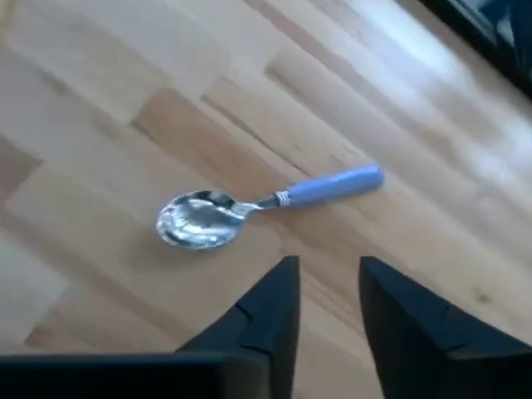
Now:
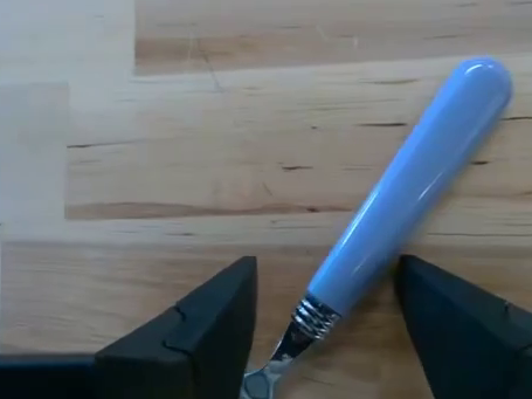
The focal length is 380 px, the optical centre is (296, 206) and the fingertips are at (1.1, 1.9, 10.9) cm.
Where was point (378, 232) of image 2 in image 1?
[319, 192]
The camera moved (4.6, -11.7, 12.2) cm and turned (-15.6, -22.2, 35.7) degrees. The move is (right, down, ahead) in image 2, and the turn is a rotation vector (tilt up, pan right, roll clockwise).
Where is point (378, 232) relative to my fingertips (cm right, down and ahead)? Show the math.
Same point in image 1: (319, 192)
Lens distortion: small
Corrected for the turn = (319, 192) rotated by (15.6, 22.2, -35.7) degrees = (424, 21)
Parallax in y = 21 - 232 = -211 px
Pixels from centre = 21 - 206 = -185 px
Depth = (focal length * move down - pixels from centre * move ahead) / parallax = (380 * (-11.7) - (-185) * 12.2) / (-211) = (-4446 - (-2257)) / (-211) = -2189 / (-211) = 10.4 cm
Right of the camera = (x - centre x) * depth / focal length = (378 - 296) * 10.4 / 380 = 2.2 cm
Down from the camera = (y - centre y) * depth / focal length = (232 - 206) * 10.4 / 380 = 0.7 cm
From the fingertips = (right, down, depth) - fingertips = (2.2, 0.7, 10.4) - (1.1, 1.9, 10.9) = (1.1, -1.2, -0.5) cm
Between the fingers? maybe
